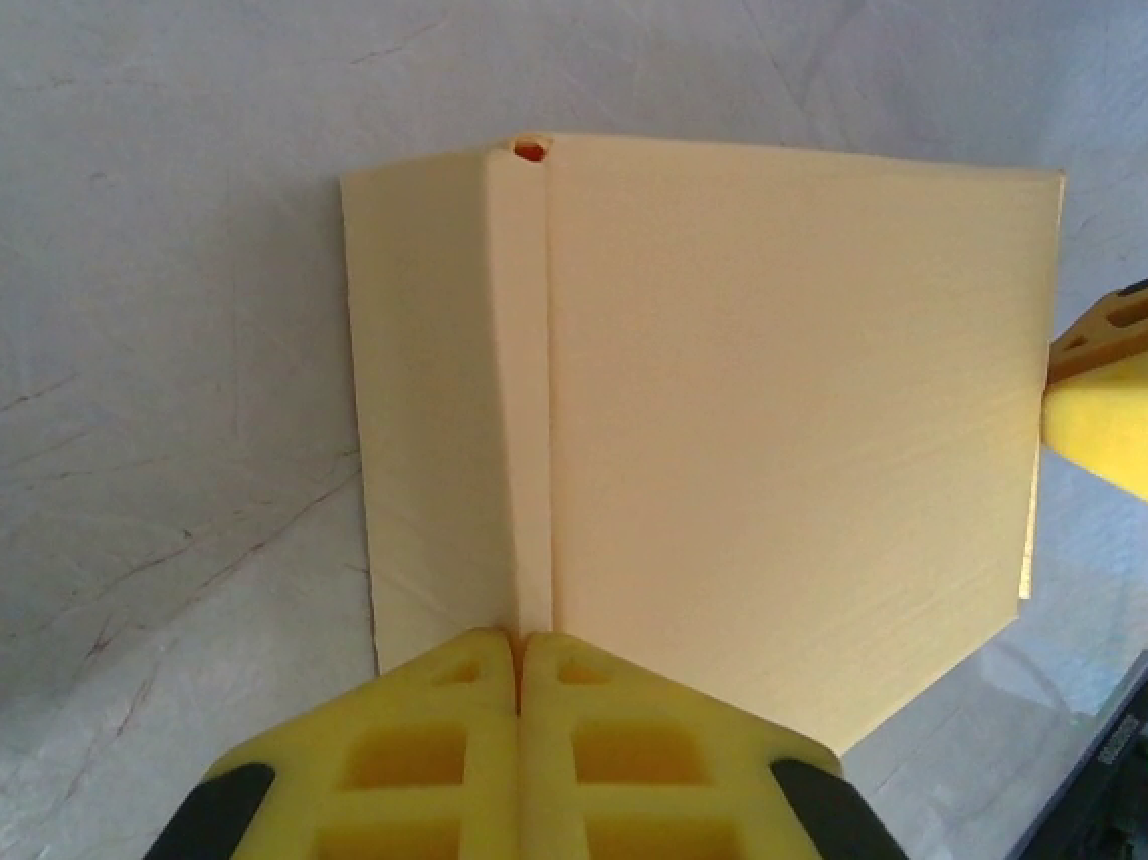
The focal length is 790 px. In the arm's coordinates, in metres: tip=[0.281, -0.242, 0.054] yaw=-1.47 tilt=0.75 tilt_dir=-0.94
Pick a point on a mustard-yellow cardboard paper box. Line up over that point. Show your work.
Mustard-yellow cardboard paper box: at (764, 400)
Spot straight below the gripper: (407, 615)
Offset right in the image: about 0.041 m
Offset up in the image: about 0.030 m
Image right, in the arm's axes = (cos(yaw), sin(yaw)) = (cos(-1.47), sin(-1.47)) = (0.101, -0.995)
Image up, in the arm's axes = (-sin(yaw), cos(yaw)) = (0.995, 0.101)
Move = offset right * image right + offset up * image up = 0.041 * (0.101, -0.995) + 0.030 * (0.995, 0.101) = (0.034, -0.038) m
Goal = tip + move = (0.281, -0.242) + (0.034, -0.038) = (0.315, -0.280) m
Distance to move = sqrt(0.034^2 + (-0.038)^2) = 0.051 m
Already lined up (within 0.02 m)? 0.051 >= 0.02, so no
